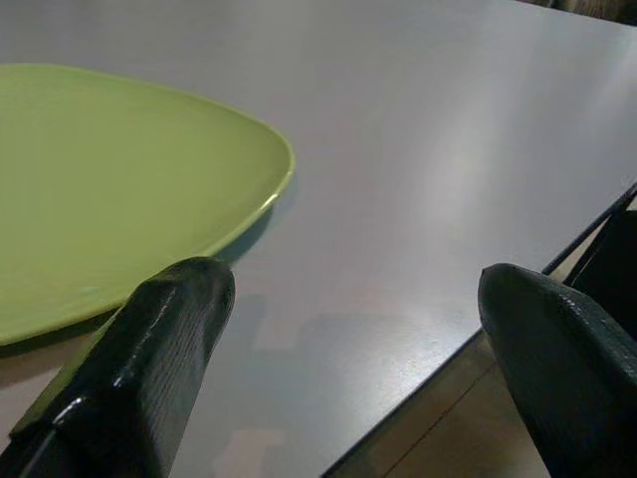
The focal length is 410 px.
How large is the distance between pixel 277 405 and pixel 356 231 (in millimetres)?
85

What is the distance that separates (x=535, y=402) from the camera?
7.6 cm

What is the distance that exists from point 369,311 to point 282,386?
0.135ft

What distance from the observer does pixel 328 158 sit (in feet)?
0.731

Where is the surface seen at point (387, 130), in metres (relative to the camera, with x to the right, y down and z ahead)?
(0.042, -0.069, 0.263)

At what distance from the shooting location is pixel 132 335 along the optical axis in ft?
0.208

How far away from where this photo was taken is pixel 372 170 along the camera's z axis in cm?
22.0

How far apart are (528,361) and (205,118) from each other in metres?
0.207

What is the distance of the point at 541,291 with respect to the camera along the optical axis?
7.9 centimetres

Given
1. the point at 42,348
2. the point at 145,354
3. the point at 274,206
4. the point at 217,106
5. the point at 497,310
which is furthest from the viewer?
the point at 217,106

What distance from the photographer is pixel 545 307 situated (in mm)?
76

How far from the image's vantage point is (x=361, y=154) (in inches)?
9.17

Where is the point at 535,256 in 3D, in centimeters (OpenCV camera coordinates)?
(9.6, 0.8, 18.2)

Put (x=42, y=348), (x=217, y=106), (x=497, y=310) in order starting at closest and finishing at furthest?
1. (x=497, y=310)
2. (x=42, y=348)
3. (x=217, y=106)

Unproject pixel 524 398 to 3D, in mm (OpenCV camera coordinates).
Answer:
(40, 32, 81)

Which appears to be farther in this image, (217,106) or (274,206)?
(217,106)

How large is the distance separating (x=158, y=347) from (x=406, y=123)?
0.247m

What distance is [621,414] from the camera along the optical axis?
5.8cm

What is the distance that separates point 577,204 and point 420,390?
0.163 m

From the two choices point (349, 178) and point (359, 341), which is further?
point (349, 178)

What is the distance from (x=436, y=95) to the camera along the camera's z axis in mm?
331

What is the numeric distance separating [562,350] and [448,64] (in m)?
0.394

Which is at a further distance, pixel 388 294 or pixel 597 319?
pixel 388 294
